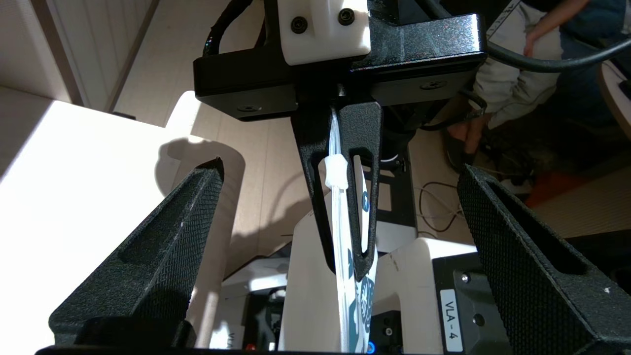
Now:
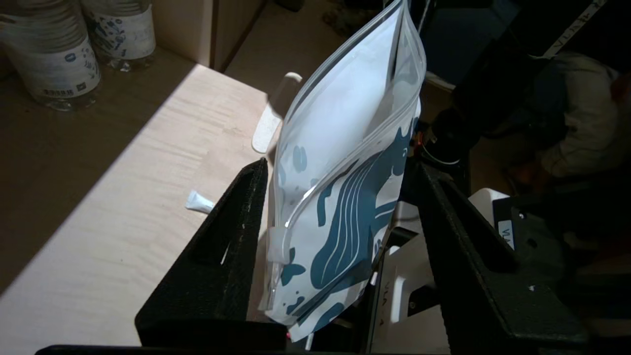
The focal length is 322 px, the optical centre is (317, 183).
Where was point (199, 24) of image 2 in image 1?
[35, 54]
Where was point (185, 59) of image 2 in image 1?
[33, 95]
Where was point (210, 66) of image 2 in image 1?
[73, 101]
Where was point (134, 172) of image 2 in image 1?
out of view
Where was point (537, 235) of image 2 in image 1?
[483, 306]
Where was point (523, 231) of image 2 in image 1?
[468, 303]
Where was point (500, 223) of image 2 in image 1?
[442, 292]
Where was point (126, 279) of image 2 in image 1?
out of view
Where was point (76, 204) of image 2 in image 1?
out of view
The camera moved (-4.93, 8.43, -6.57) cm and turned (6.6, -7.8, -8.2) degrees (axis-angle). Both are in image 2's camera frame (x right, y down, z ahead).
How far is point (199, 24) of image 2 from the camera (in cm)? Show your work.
Same point in image 1: (35, 54)
Lens distortion: small
With the camera's turn undone = (35, 54) rotated by (-6.6, 7.8, 8.2) degrees = (129, 75)
Shift in x = 129 - 199 = -70 px
Pixels from centre = 129 - 317 = -188 px
Depth = (focal length × move right - pixels from centre × move ahead) / shift = (322 × (-4.93) - (-188) × (-6.57)) / (-70) = (-1587.46 - 1235.16) / (-70) = -2822.62 / (-70) = 40.3 cm
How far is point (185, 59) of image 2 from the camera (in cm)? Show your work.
Same point in image 1: (33, 95)
Lens distortion: small
With the camera's turn undone = (33, 95) rotated by (-6.6, 7.8, 8.2) degrees = (120, 109)
Shift in x = 120 - 185 = -65 px
Pixels from centre = 120 - 317 = -197 px
Depth = (focal length × move right - pixels from centre × move ahead) / shift = (322 × (-4.93) - (-197) × (-6.57)) / (-65) = (-1587.46 - 1294.29) / (-65) = -2881.75 / (-65) = 44.3 cm
